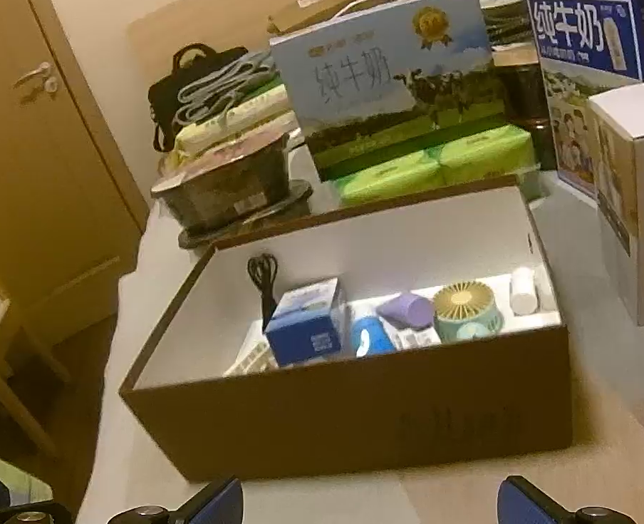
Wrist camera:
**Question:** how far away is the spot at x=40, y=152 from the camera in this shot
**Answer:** Depth: 1.76 m.

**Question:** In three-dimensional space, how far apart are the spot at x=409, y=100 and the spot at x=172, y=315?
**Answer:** ~0.41 m

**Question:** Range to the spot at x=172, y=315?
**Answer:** That's 0.51 m.

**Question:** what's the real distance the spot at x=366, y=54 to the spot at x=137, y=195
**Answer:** Close to 1.47 m.

